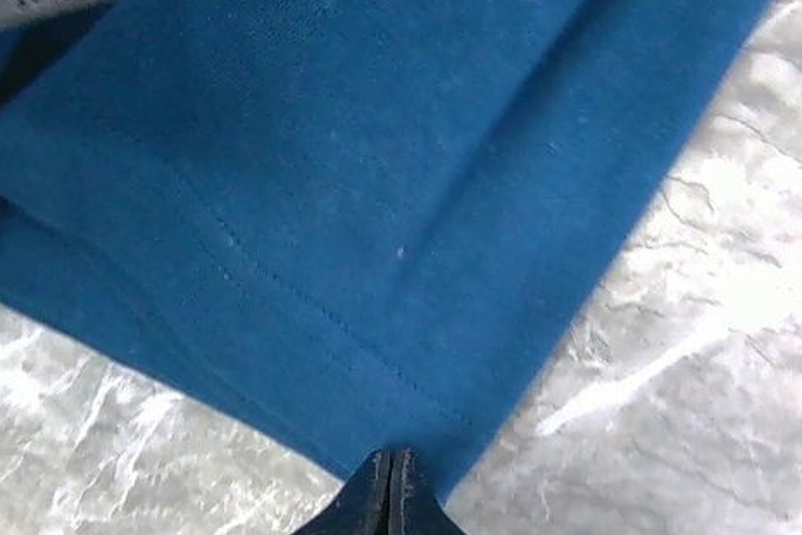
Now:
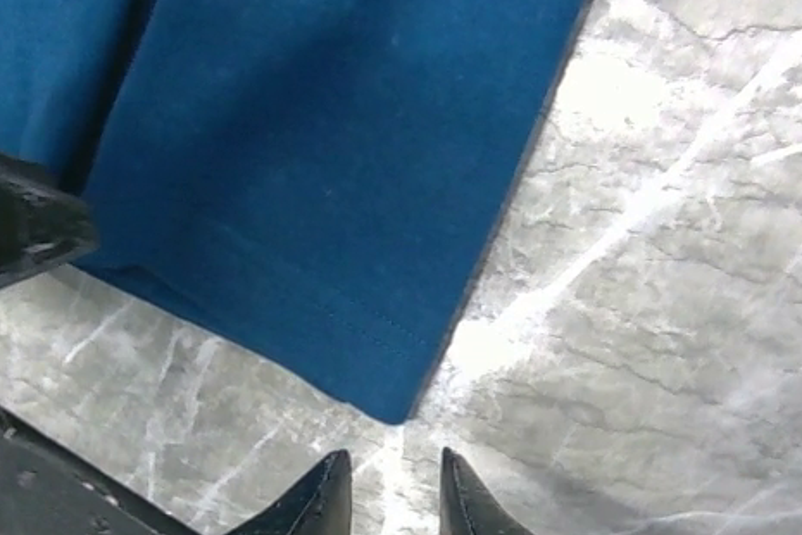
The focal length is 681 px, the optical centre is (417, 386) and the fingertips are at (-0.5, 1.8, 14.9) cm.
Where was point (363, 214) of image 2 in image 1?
[430, 269]
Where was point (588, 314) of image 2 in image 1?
[668, 415]
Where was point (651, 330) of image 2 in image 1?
[734, 438]
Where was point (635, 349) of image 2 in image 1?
[713, 456]
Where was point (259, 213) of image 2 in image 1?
[285, 243]
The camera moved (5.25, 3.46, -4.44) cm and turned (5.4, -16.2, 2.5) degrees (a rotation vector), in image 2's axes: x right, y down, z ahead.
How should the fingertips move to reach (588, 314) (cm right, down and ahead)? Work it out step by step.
Match in image 1: (668, 415)
Lens distortion: small
With the camera's turn undone = (668, 415) rotated by (-5.4, 16.2, -2.5) degrees = (926, 473)
Parallax in x = 926 - 588 = 338 px
Pixels from centre = 926 - 417 = 509 px
Depth = (focal length * move right - pixels from centre * move ahead) / parallax = (681 * 5.25 - 509 * (-4.44)) / 338 = (3575.25 - (-2259.96)) / 338 = 5835.21 / 338 = 17.3 cm
Right of the camera = (x - centre x) * depth / focal length = (588 - 417) * 17.3 / 681 = 4.3 cm
Down from the camera = (y - centre y) * depth / focal length = (314 - 386) * 17.3 / 681 = -1.8 cm
Offset = (right, down, depth) - fingertips = (4.3, -1.8, 17.3) - (-0.5, 1.8, 14.9) = (4.8, -3.6, 2.4) cm
Would closing now pinch that exact spot? no
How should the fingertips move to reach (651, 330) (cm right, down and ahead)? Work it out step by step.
Match in image 1: (734, 438)
Lens distortion: small
With the camera's turn undone = (734, 438) rotated by (-5.4, 16.2, -2.5) degrees = (1023, 499)
Parallax in x = 1023 - 651 = 372 px
Pixels from centre = 1023 - 417 = 606 px
Depth = (focal length * move right - pixels from centre * move ahead) / parallax = (681 * 5.25 - 606 * (-4.44)) / 372 = (3575.25 - (-2690.64)) / 372 = 6265.89 / 372 = 16.8 cm
Right of the camera = (x - centre x) * depth / focal length = (651 - 417) * 16.8 / 681 = 5.8 cm
Down from the camera = (y - centre y) * depth / focal length = (330 - 386) * 16.8 / 681 = -1.4 cm
Offset = (right, down, depth) - fingertips = (5.8, -1.4, 16.8) - (-0.5, 1.8, 14.9) = (6.3, -3.2, 1.9) cm
Would closing now pinch that exact spot? no
